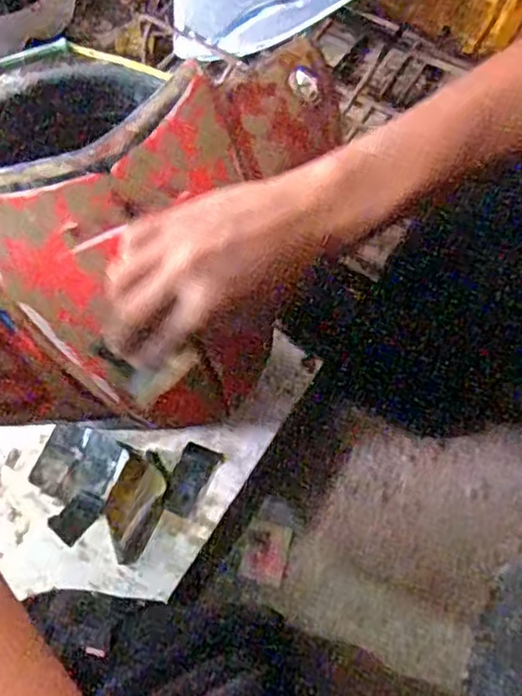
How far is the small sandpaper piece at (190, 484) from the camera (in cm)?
73.2
